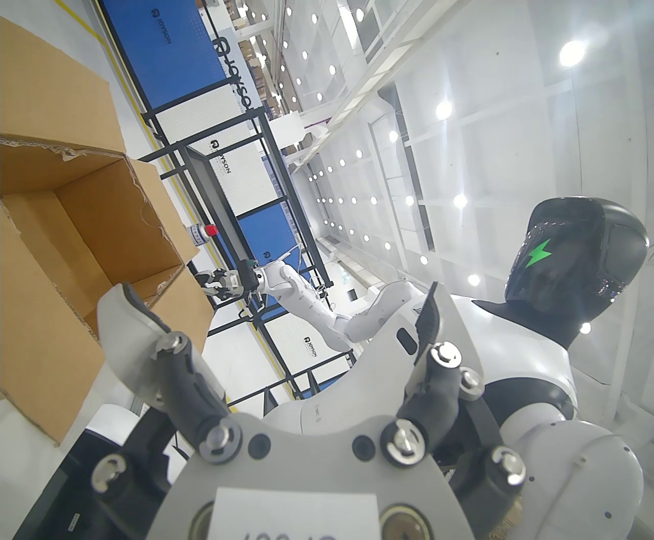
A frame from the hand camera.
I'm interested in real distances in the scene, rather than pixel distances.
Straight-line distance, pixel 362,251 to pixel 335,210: 147cm.
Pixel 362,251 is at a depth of 744cm.
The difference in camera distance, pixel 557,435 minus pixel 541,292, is -17cm.
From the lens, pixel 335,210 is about 741cm away.
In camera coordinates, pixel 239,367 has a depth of 246cm.
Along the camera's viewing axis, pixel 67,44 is 159cm out.
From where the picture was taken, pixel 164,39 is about 240cm away.
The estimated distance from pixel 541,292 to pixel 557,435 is 26cm.
